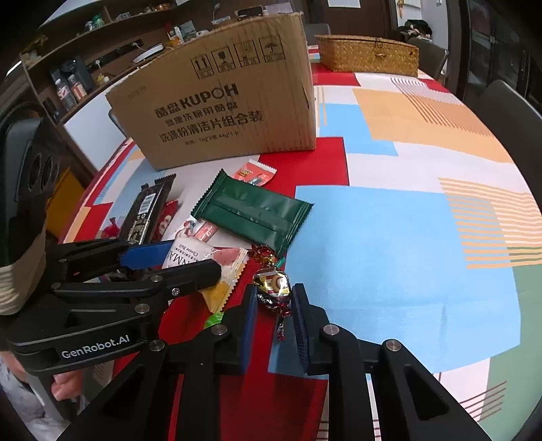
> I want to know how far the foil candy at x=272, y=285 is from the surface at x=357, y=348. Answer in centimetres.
About 6.6 centimetres.
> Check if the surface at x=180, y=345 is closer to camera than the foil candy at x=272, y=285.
Yes.
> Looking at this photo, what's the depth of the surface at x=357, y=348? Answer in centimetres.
About 6.4 centimetres.
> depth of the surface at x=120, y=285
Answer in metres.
About 0.079 metres.
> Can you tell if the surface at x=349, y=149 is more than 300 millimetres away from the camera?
No.
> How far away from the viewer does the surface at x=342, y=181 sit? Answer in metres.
About 0.182 metres.
